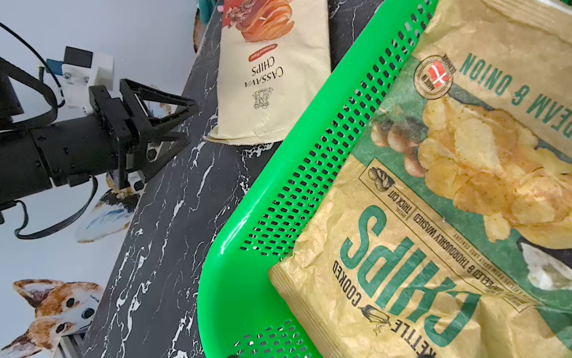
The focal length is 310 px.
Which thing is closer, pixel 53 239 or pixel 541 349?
pixel 541 349

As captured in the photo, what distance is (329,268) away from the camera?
0.27m

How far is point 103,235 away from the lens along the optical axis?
2.120 feet

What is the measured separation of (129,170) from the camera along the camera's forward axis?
1.292 feet

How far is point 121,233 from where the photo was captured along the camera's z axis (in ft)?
2.20

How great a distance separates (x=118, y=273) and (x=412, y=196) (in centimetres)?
53.4

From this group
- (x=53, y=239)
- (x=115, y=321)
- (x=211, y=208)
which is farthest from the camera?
(x=53, y=239)

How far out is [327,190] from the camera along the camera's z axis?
29.1cm

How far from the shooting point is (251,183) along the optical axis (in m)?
0.43

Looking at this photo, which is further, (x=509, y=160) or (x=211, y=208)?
(x=211, y=208)

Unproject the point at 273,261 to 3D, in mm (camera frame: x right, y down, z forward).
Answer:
(-11, 76, 312)

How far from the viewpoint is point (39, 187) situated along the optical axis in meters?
0.33

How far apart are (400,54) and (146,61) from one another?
522mm

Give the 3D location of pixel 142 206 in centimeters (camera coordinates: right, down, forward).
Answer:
(-24.4, 4.6, 58.4)

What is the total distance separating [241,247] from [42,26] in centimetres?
46.8

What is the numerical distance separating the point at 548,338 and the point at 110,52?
68.0 centimetres

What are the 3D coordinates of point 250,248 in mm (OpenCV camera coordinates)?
(-31, 60, 294)

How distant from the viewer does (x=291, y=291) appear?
0.984 ft

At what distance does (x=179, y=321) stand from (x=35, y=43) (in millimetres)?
429

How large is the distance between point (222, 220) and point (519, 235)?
1.169 ft

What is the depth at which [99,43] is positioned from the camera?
0.57 meters

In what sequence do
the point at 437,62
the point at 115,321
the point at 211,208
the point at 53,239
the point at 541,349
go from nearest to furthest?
the point at 541,349 < the point at 437,62 < the point at 211,208 < the point at 115,321 < the point at 53,239

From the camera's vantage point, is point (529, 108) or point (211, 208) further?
point (211, 208)
